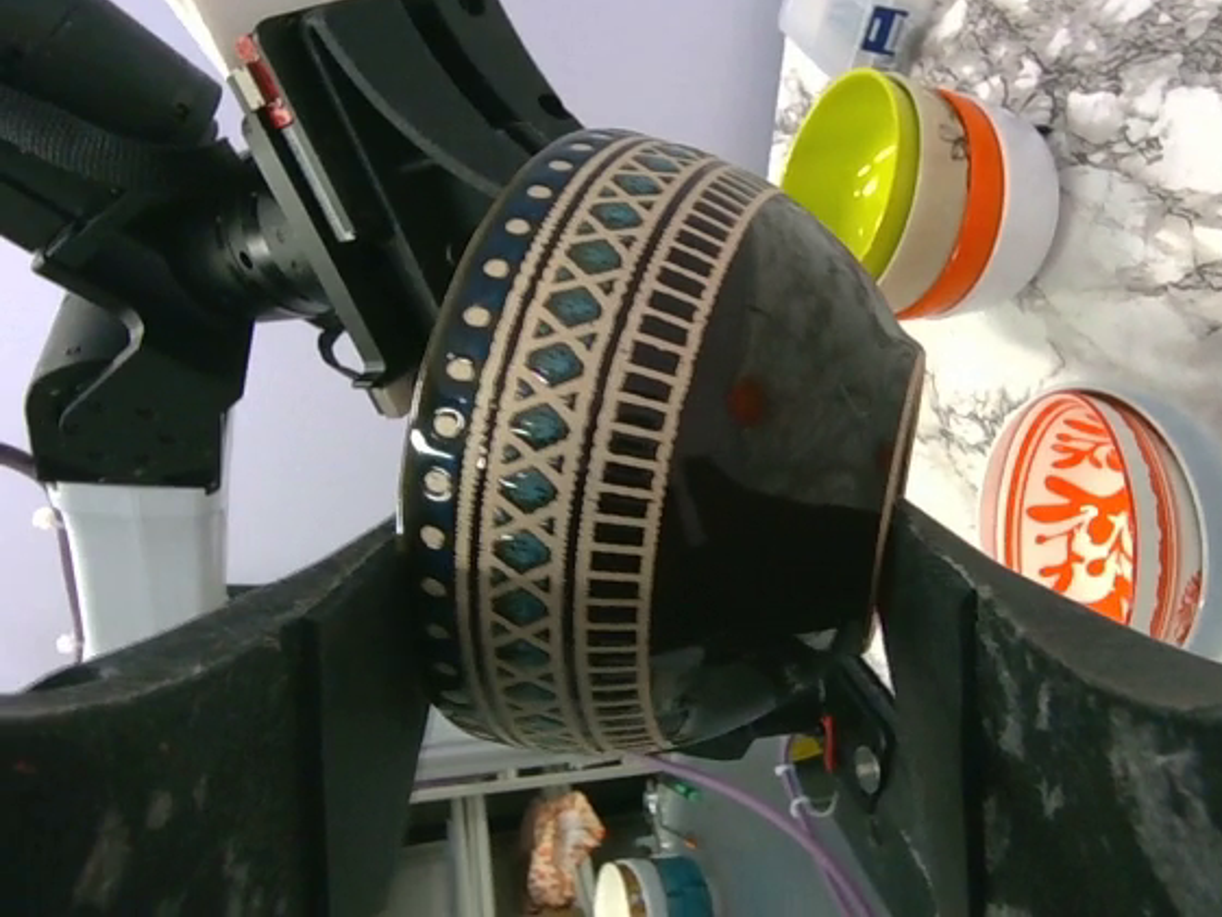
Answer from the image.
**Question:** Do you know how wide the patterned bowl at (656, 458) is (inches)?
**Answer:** around 2.7 in

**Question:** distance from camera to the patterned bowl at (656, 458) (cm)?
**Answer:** around 10.8 cm

